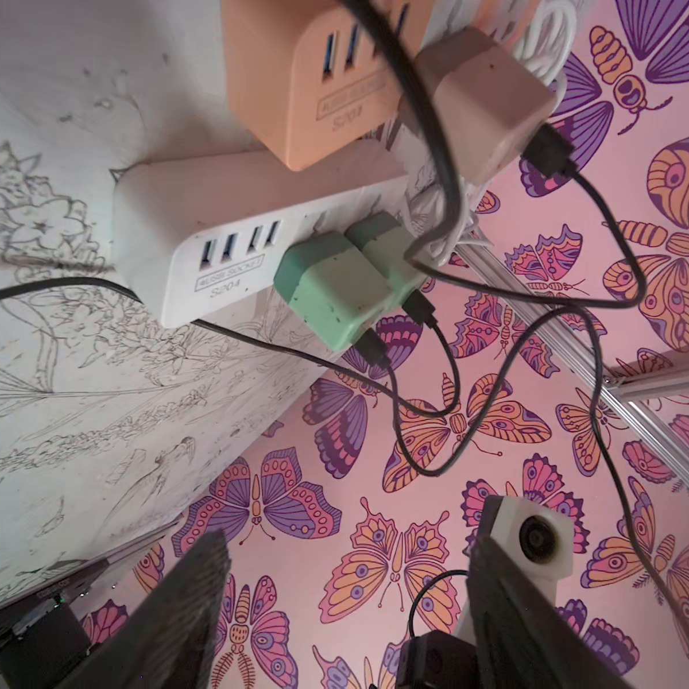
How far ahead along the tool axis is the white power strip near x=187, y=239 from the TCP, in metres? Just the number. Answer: 0.061
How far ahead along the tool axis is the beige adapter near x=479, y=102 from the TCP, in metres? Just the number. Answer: 0.096
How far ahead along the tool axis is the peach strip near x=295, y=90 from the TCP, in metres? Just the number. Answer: 0.067
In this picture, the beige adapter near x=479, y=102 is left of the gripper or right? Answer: right
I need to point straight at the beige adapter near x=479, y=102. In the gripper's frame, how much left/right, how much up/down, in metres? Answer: 0.046 to the right, 0.096 up
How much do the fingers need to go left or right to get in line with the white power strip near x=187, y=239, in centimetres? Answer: 5.2 to the left
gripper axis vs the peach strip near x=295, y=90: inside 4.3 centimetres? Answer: no
